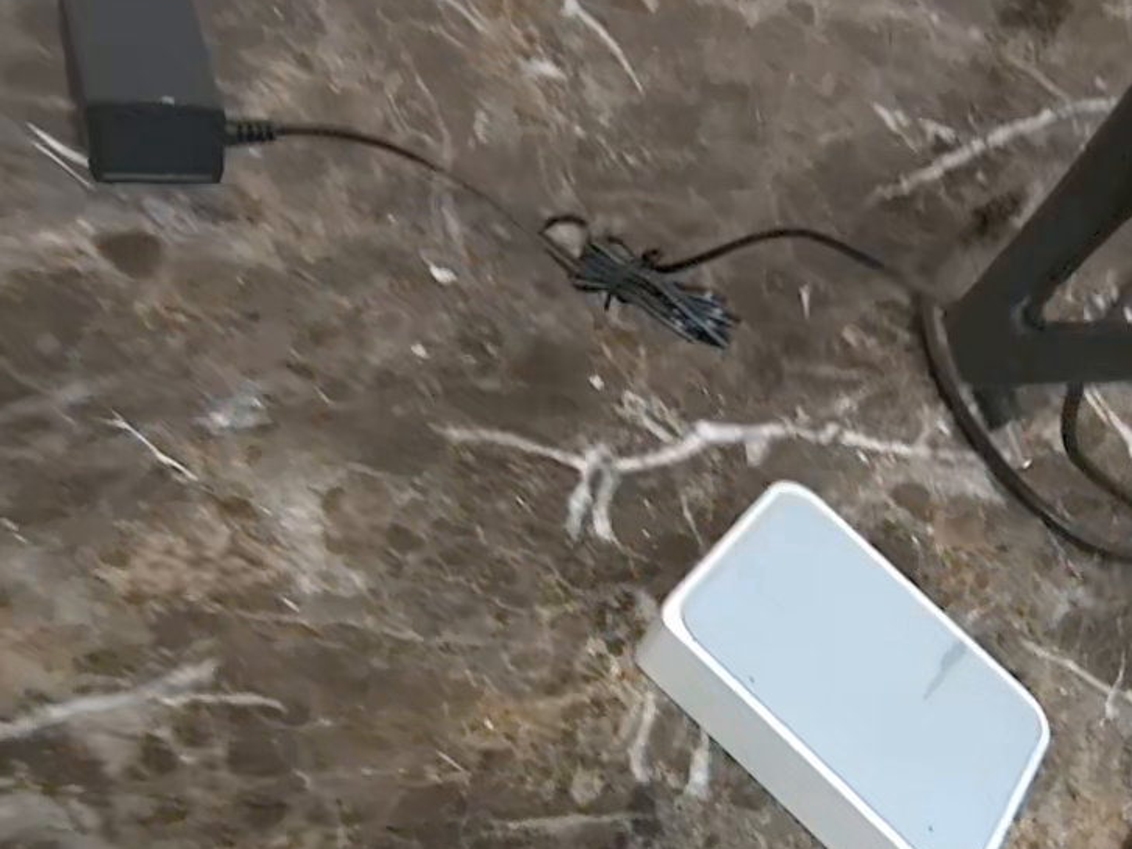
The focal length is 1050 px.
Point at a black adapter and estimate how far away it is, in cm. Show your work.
Location: (161, 130)
Edge pixels: (73, 94), (212, 66)
Size in the image = √((212 - 73)² + (94 - 66)²) = 142 px
True size ≈ 3.8 cm
Distance from the camera = focal length × true size / size in the image = 1050 × 3.8 / 142 = 28.1 cm
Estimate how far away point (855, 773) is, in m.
0.266
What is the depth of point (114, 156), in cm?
29.5
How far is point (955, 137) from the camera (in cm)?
48.4
